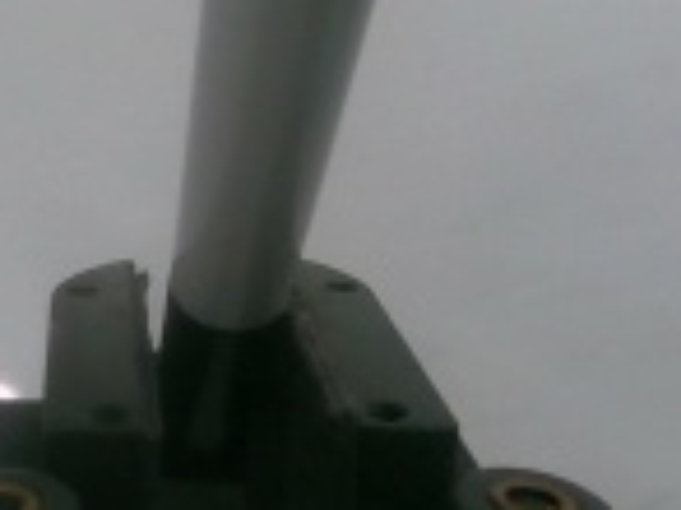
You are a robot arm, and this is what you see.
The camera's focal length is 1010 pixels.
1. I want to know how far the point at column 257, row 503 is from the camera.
98 mm
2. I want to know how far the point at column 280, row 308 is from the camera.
94 mm
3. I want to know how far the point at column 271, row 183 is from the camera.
79 mm
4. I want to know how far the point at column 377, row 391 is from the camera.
82 mm
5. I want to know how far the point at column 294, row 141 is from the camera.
76 mm
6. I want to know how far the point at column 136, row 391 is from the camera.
81 mm
